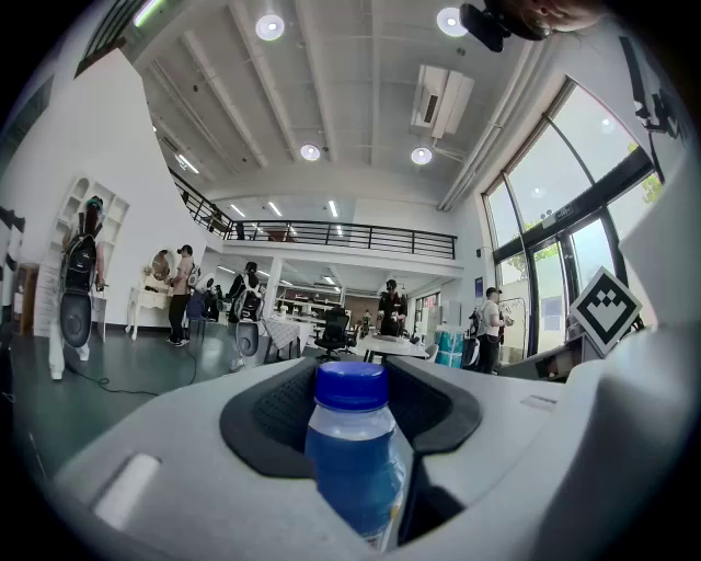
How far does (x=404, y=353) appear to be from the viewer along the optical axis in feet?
4.748

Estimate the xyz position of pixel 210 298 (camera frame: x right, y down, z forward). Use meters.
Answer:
(-5.305, 0.826, 5.237)

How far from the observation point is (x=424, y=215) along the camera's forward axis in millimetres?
4951

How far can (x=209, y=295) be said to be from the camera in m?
5.257

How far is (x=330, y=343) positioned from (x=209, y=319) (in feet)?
14.920

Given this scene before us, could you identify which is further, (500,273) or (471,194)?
(471,194)

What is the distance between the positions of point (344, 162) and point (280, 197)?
323.4cm

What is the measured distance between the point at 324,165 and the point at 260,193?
8.938 feet

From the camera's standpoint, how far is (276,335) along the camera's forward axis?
2332mm

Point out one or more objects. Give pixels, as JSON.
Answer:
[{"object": "blue-capped bottle", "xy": [353, 456]}]

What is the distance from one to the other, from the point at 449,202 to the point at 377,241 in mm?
2743

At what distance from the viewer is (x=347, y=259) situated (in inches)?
178.20

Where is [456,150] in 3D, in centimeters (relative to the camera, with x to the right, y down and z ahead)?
(315.5, -373.5, 364.5)

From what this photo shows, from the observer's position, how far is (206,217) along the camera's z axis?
4475 millimetres

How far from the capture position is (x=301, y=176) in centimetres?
552.4

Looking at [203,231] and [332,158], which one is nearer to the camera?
[203,231]

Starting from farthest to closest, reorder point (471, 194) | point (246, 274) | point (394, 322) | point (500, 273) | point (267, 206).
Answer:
point (267, 206) > point (471, 194) > point (500, 273) > point (394, 322) > point (246, 274)

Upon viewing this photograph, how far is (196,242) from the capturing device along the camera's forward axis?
9.223 ft
